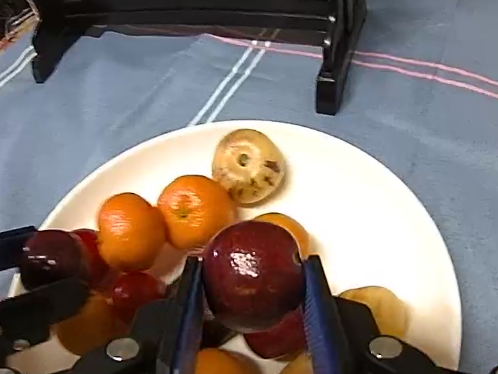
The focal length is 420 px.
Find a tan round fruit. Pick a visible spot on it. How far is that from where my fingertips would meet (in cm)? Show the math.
Where the fingertips would meet: pixel (259, 278), depth ≈ 12.9 cm
Tan round fruit: pixel (247, 164), depth ≈ 25.2 cm
Forward = object depth - fingertip depth = 25.2 - 12.9 = 12.3 cm
Right of the fingertips ≈ -0.6 cm
Down from the fingertips ≈ -3.5 cm
Straight-line distance = sqrt(forward^2 + right^2 + down^2) = sqrt(12.3^2 + (-0.6)^2 + (-3.5)^2) = 12.8 cm
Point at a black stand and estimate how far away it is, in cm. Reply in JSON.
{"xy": [69, 10], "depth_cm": 44.9}
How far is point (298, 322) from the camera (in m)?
0.18
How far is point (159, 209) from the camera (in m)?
0.23
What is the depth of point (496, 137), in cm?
25.8
